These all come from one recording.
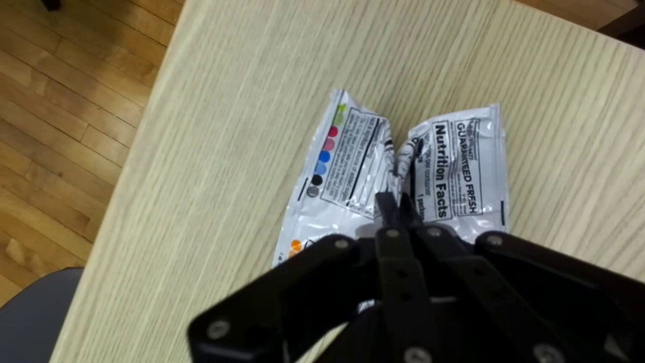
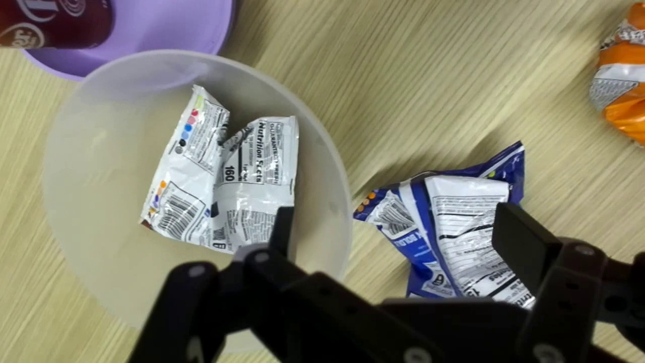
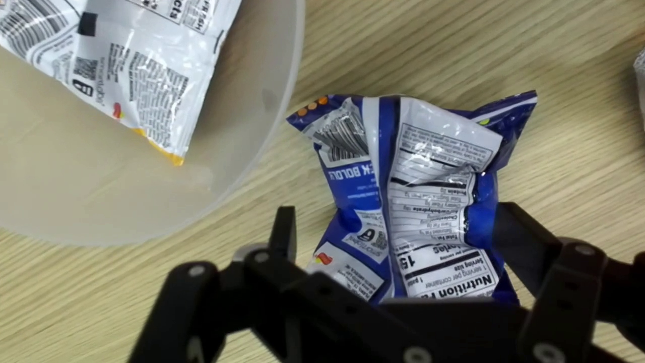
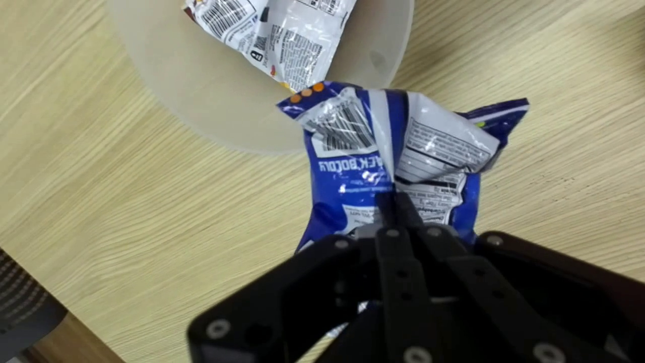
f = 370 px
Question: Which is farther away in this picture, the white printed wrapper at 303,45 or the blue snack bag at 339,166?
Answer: the white printed wrapper

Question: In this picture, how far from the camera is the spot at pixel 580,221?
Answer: 33.4 cm

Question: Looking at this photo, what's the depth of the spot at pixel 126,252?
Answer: 49.4 cm

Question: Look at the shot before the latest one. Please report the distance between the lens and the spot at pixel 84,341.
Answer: 30.8 cm

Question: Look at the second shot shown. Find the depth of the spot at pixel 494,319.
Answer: 8.7 cm

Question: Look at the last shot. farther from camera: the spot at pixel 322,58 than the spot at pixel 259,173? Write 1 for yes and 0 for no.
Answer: 0

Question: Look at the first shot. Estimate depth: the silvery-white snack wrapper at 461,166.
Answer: 17.9 cm

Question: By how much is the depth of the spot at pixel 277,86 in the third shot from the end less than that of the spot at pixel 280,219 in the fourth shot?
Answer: 20.9 cm

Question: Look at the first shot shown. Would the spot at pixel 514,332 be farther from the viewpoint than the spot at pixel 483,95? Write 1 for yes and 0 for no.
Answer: 0

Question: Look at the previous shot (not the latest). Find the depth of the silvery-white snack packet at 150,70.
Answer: 19.1 cm

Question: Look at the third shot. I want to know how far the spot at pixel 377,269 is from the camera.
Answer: 18.6 cm

